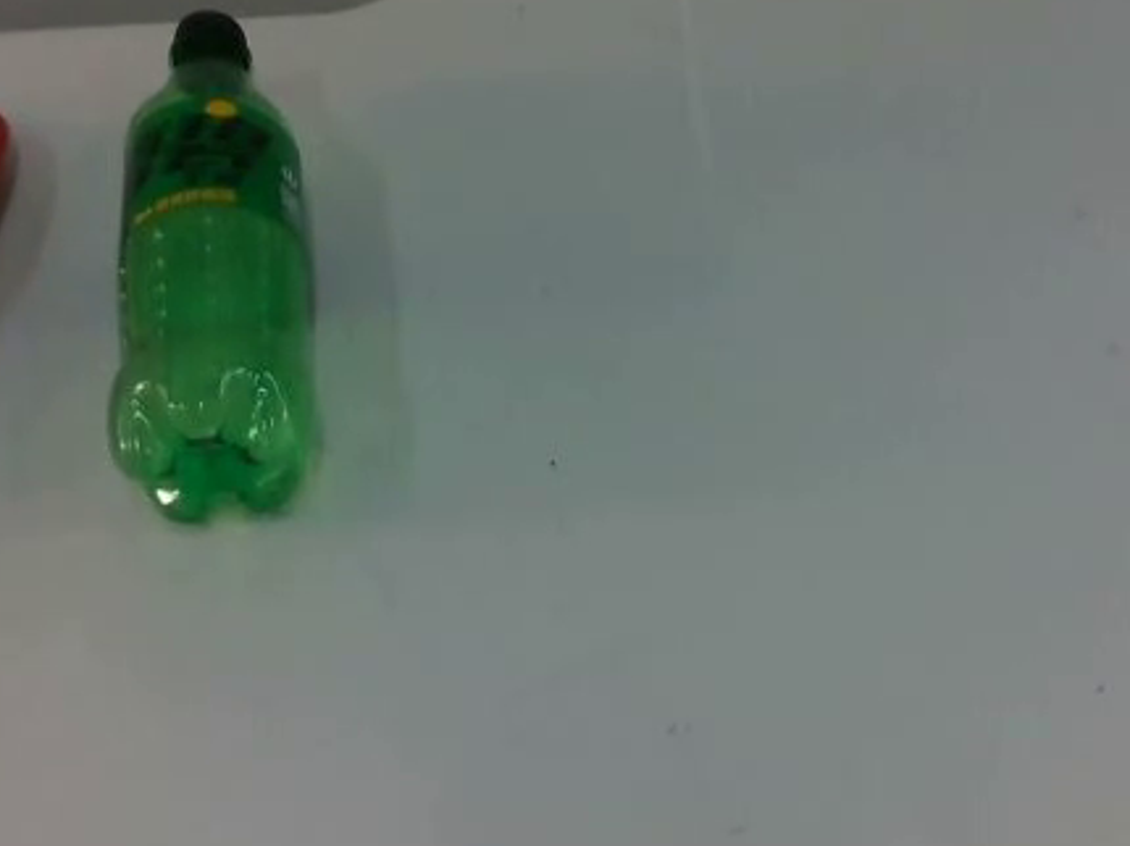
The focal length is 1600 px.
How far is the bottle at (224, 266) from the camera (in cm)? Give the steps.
Real size ≈ 6.1 cm
Endpoints: (122, 266), (311, 266)
Size in the image = 311 − 122 = 189 px
Distance = focal length × real size / size in the image = 1600 × 6.1 / 189 = 51.6 cm
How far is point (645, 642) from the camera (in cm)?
47.8
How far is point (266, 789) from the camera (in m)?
0.451
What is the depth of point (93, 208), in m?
0.626
